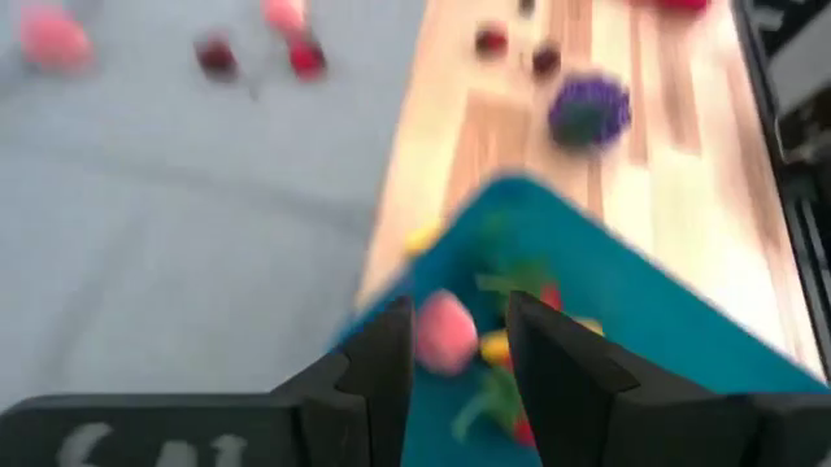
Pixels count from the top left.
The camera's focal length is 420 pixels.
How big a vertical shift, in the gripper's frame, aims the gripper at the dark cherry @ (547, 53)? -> 3.1 in up
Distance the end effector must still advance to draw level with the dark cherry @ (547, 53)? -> 9.5 in
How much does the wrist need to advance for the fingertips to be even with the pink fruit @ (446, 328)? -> 2.8 in
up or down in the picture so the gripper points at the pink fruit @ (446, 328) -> Down
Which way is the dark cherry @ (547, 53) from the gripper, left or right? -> Right
